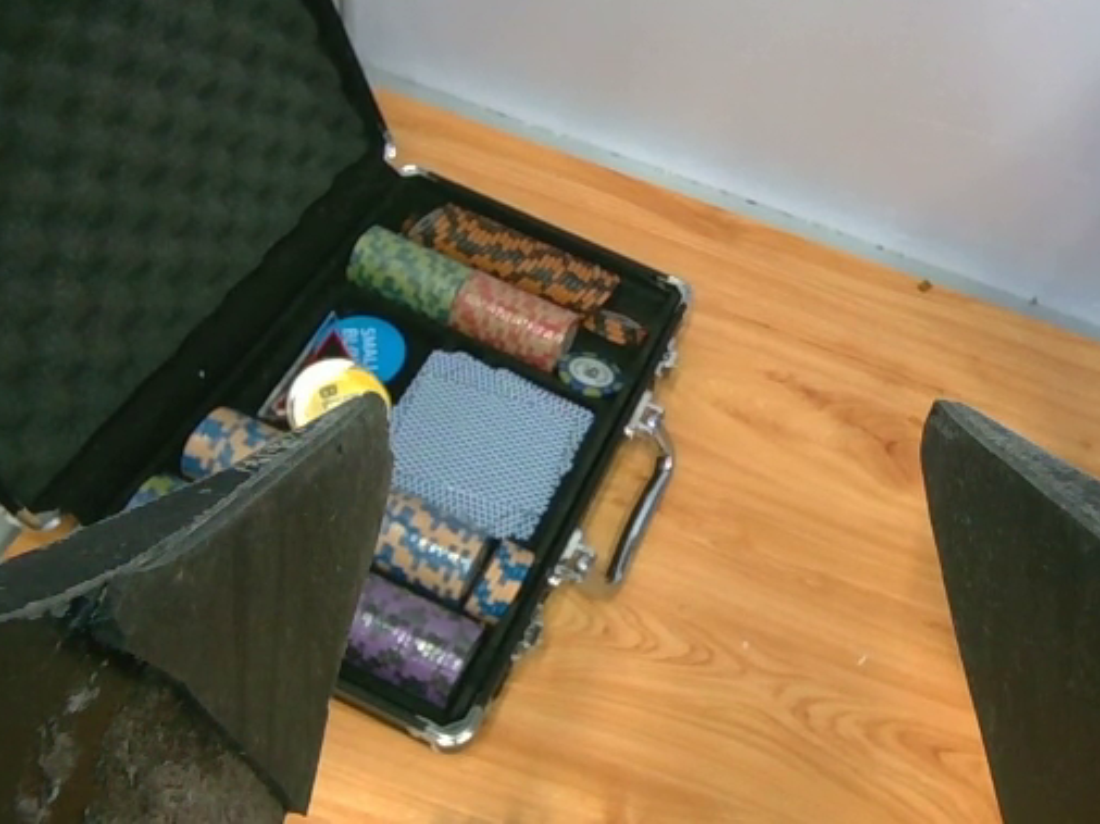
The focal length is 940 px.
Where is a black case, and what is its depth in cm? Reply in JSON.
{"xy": [61, 177], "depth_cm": 41.7}
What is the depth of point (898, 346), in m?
0.646
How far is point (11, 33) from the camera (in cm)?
38.4
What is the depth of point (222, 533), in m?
0.090
